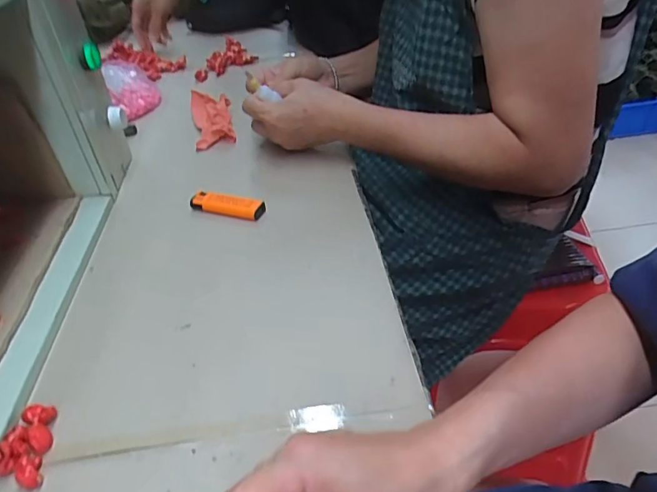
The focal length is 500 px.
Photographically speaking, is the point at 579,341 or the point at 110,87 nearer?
the point at 579,341

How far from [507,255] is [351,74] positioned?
0.332 m

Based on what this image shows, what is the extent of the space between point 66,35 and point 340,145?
0.304 meters

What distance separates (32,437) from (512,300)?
1.958 feet

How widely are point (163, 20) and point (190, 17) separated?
0.219m

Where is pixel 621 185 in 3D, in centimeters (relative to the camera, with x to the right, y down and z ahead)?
(94.0, -19.6, 160.7)

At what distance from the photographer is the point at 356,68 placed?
2.347ft

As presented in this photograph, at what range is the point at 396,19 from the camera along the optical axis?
0.618 metres

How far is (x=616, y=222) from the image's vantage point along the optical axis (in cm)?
152.9

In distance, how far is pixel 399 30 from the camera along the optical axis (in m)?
0.606

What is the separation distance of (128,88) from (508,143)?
1.798 ft

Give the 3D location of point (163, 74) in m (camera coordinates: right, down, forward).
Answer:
(-0.286, -0.296, 0.865)

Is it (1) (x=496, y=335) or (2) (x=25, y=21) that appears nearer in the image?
(2) (x=25, y=21)

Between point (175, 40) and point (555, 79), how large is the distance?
759mm

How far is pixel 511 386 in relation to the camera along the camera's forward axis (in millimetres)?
293

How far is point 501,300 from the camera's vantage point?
0.698 m

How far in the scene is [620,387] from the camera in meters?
0.317

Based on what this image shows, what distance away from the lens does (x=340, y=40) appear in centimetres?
94.4

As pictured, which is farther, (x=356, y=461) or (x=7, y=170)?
(x=7, y=170)

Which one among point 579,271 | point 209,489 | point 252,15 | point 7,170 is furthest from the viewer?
point 252,15

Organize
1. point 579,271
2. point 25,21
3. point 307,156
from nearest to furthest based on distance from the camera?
point 25,21
point 307,156
point 579,271

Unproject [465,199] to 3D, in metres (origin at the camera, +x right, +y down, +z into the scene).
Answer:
(0.165, -0.056, 0.603)

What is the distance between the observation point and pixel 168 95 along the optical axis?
787mm
